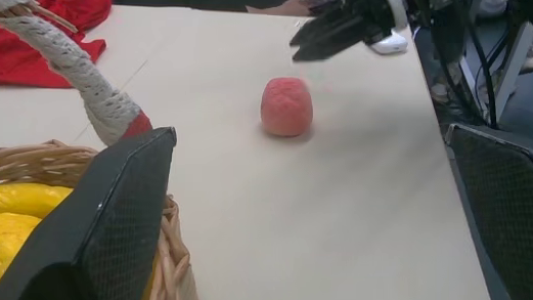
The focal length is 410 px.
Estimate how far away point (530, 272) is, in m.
0.071
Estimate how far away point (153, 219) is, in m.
0.083
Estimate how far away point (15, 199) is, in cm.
25.3
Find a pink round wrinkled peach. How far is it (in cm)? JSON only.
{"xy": [285, 108], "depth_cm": 41.7}
